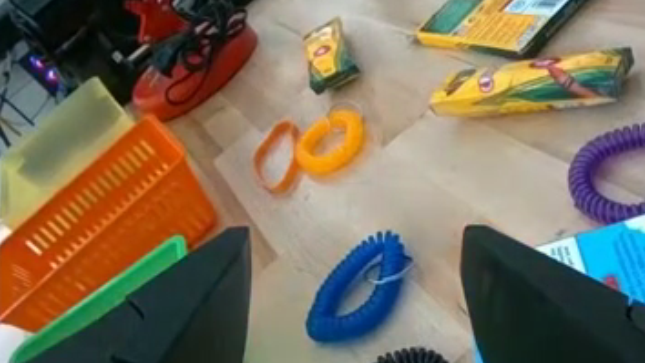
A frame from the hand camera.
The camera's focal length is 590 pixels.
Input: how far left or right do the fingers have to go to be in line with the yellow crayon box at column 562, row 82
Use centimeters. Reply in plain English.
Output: Compared with the fingertips, the yellow crayon box at column 562, row 82 sits off to the side by 10.9 cm right.
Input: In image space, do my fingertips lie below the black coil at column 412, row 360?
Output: No.
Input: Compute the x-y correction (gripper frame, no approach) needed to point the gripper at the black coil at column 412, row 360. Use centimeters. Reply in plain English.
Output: To line the gripper up with the black coil at column 412, row 360 in its own frame, it should move 3.1 cm right and 10.1 cm down.
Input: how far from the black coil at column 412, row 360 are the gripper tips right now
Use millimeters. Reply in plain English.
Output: The black coil at column 412, row 360 is located 139 mm from the end effector's fingertips.
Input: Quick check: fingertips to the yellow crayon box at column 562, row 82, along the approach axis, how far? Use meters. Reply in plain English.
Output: The remaining forward travel before the fingers are even with the yellow crayon box at column 562, row 82 is 0.173 m.
